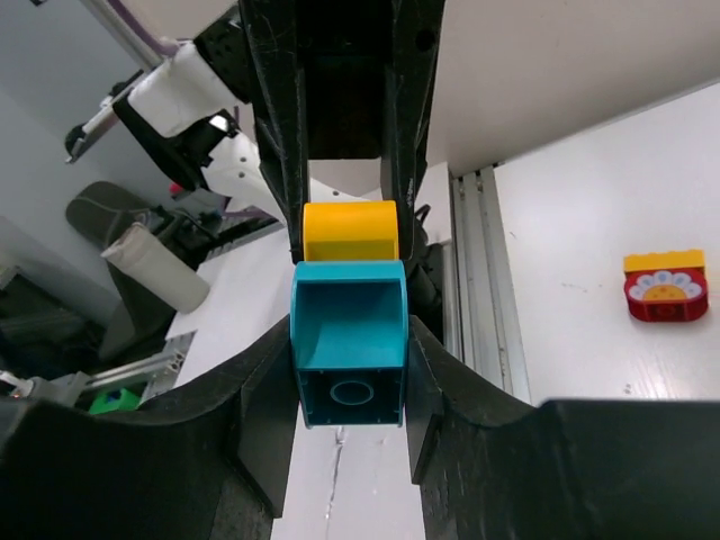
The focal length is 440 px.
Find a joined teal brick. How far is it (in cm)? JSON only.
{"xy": [349, 359], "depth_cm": 12.1}
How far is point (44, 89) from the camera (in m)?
1.928
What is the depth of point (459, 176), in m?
0.745
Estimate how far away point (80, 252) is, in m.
2.139
